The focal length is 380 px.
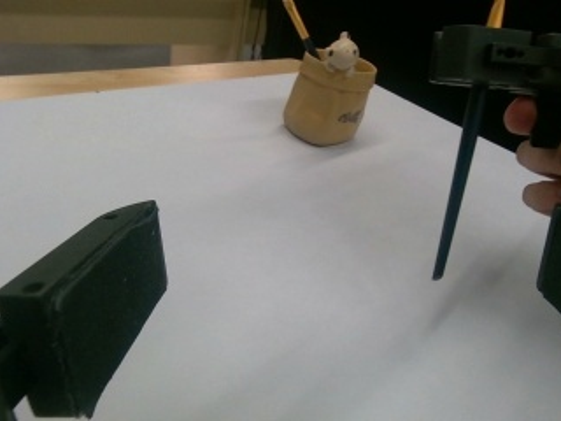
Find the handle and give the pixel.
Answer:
(456, 188)

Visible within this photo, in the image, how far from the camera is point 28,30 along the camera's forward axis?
4.344 feet

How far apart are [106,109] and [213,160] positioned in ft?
0.385

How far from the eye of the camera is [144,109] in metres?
0.366

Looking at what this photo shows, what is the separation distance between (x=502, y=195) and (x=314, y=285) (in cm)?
25.8

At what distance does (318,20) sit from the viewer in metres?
1.185

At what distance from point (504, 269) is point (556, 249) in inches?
8.90

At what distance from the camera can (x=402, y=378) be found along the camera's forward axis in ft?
0.623

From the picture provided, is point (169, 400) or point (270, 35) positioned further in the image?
point (270, 35)

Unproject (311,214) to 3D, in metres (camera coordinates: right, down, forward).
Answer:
(0.024, 0.003, 0.286)

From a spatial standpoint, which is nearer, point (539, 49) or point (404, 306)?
point (539, 49)

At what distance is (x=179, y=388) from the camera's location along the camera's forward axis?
0.168 m

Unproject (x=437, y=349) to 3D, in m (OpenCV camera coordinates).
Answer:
(0.089, 0.079, 0.208)

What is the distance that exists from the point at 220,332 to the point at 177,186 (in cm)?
12.6

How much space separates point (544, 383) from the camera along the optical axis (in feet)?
0.666

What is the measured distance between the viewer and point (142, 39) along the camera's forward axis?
1.559 metres

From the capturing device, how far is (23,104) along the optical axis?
33.1cm

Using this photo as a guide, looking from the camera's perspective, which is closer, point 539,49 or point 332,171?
point 539,49
